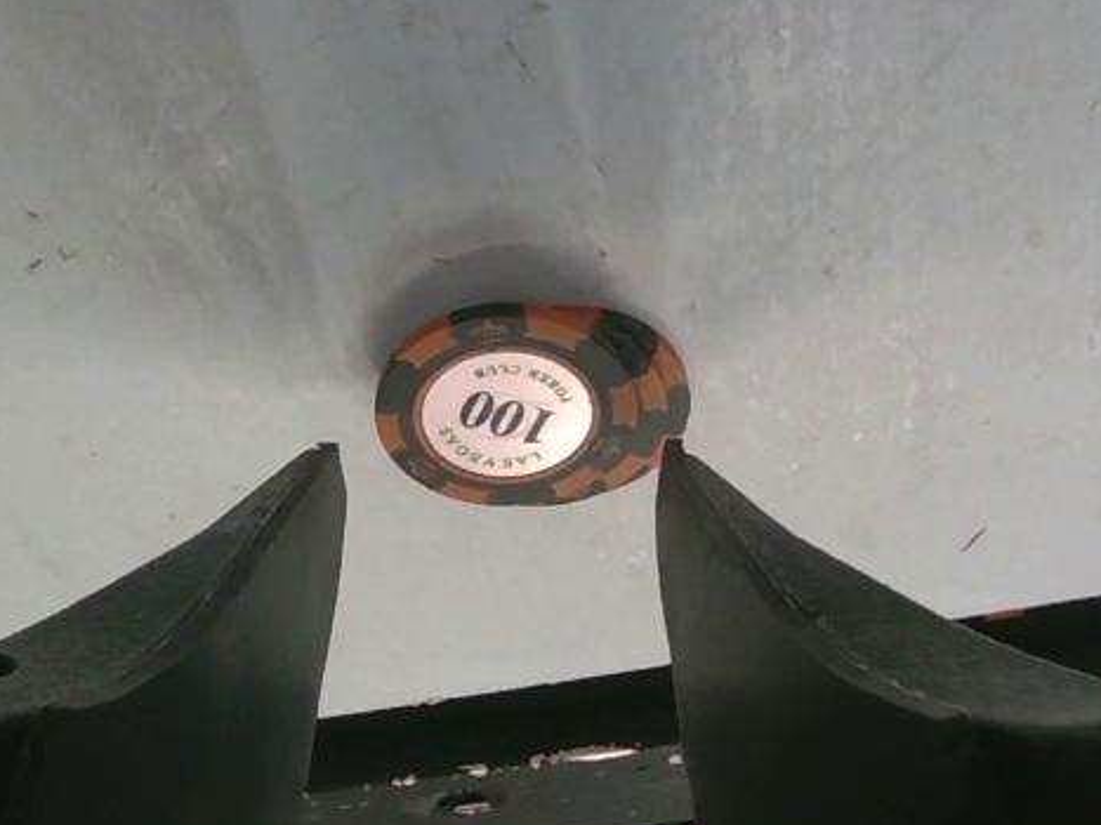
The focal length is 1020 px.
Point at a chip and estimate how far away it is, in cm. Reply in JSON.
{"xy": [531, 394], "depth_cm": 15.1}
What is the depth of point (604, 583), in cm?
19.7
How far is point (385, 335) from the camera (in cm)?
15.6
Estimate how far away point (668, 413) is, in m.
0.16
